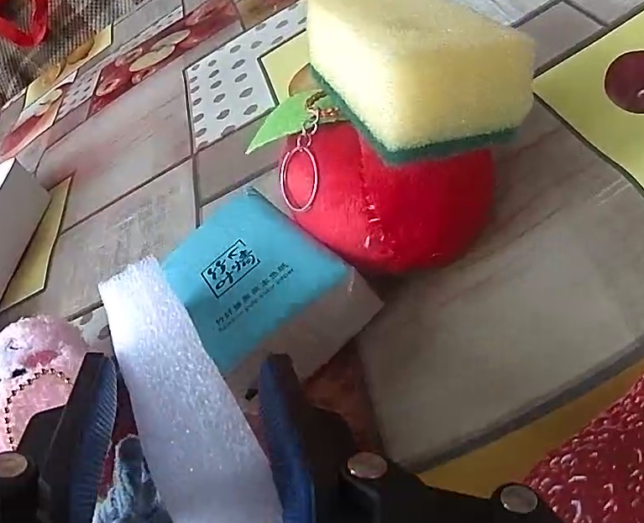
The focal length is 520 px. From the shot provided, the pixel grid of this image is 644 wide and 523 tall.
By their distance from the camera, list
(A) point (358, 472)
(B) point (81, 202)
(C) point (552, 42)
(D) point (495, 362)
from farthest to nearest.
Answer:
(B) point (81, 202) > (C) point (552, 42) > (D) point (495, 362) > (A) point (358, 472)

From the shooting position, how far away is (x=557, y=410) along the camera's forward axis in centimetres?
11.9

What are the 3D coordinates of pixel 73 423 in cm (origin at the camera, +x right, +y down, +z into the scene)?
(-4.5, 3.2, 8.6)

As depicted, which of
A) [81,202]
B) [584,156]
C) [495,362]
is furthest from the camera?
[81,202]

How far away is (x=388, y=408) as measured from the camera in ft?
0.463

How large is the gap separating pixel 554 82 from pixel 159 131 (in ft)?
0.807

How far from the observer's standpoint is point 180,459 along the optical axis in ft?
0.325

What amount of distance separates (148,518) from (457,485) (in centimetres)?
7.4

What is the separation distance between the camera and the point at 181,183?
0.269m

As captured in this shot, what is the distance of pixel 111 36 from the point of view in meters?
0.563

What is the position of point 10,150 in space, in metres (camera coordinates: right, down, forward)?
(-0.335, -0.122, 0.481)

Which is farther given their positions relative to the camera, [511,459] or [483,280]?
[483,280]

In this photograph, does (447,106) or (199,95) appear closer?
(447,106)

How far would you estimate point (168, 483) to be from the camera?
0.314ft

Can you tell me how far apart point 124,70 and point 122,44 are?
119mm

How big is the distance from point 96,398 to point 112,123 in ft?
1.070

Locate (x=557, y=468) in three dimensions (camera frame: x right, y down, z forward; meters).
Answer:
(0.060, 0.049, 0.110)

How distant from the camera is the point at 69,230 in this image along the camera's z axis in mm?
295

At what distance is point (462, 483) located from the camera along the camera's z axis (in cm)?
11.9

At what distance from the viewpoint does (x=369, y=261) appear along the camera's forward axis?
14.6 cm

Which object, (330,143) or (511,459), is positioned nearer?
(511,459)

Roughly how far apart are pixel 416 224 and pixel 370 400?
0.051 metres

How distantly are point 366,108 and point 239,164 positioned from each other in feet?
0.476
